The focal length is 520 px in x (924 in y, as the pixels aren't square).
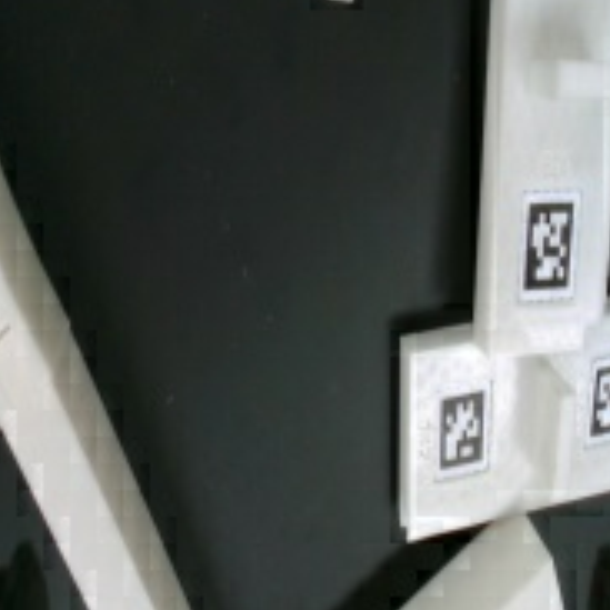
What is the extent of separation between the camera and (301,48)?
0.684 feet

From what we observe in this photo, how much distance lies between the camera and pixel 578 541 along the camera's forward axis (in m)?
0.280

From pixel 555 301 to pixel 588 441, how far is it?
0.191 ft

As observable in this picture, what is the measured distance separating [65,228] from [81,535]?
2.64 inches

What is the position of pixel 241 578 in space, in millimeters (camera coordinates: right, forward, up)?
(-30, 248, -73)

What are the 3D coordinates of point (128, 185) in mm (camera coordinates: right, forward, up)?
(-69, 206, 27)

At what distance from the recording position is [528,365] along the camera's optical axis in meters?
0.243

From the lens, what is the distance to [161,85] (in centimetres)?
20.1

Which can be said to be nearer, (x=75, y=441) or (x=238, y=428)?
(x=75, y=441)

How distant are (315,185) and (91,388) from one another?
0.103 m

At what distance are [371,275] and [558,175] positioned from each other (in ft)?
0.254

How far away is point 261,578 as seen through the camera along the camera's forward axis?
0.821 ft

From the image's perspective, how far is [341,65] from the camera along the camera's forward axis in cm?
21.3

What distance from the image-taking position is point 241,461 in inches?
9.33

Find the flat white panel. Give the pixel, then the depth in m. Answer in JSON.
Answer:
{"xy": [545, 158], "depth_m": 0.215}

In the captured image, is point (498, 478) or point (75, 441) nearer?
point (75, 441)

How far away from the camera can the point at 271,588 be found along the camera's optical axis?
25.2 centimetres
